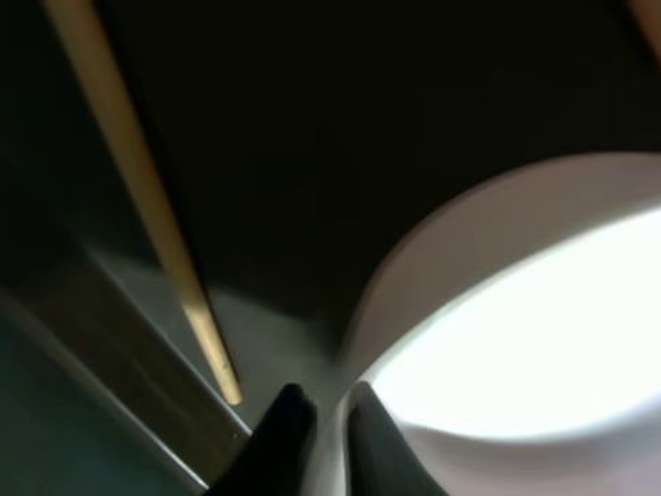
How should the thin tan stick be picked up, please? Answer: Gently pinch it across its width.
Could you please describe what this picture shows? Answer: A blurry close-up shows a pale, rounded bowl-like object with a bright white interior, a thin tan stick on a dark surface, and dark gripper tips at the bottom edge.
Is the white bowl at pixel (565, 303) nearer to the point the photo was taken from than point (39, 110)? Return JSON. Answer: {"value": false}
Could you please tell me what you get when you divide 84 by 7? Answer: Dividing 84 by 7 gives 12.
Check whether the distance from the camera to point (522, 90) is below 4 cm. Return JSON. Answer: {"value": false}
